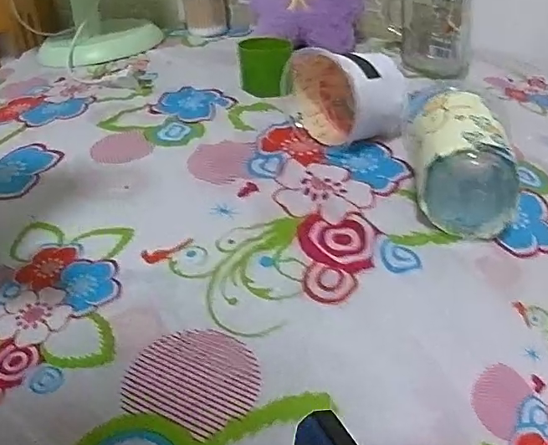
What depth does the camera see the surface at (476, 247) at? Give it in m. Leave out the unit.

0.293

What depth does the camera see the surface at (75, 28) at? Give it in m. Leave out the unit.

0.635

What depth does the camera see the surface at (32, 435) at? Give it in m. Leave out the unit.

0.180

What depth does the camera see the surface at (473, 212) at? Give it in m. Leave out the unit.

0.289

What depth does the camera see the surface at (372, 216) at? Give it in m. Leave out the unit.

0.316

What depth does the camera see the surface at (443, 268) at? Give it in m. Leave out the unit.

0.276

